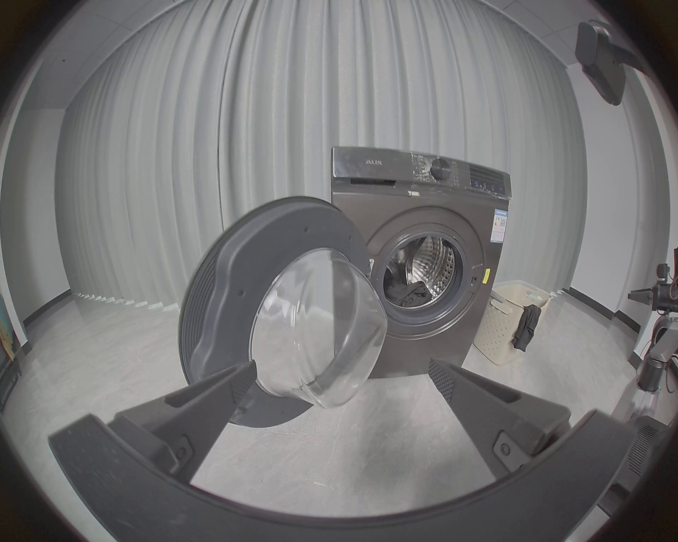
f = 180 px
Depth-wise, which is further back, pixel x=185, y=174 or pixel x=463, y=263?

It would be pixel x=185, y=174.

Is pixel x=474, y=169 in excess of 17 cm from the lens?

yes

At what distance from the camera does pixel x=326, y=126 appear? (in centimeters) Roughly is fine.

Its depth is about 80 cm.

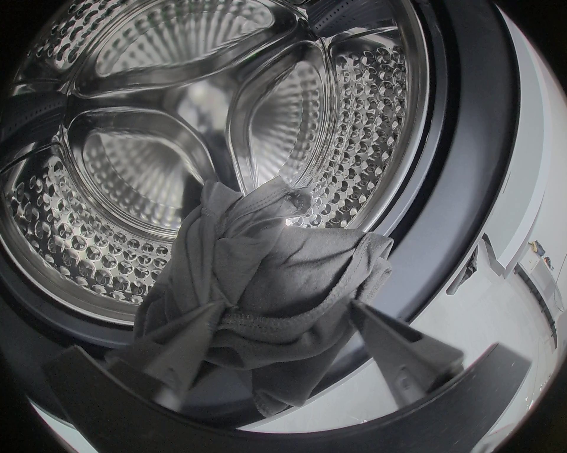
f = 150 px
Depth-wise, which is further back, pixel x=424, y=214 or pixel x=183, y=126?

It would be pixel x=183, y=126.

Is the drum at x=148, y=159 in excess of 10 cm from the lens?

yes

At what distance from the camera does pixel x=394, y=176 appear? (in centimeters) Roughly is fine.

Its depth is about 11 cm.

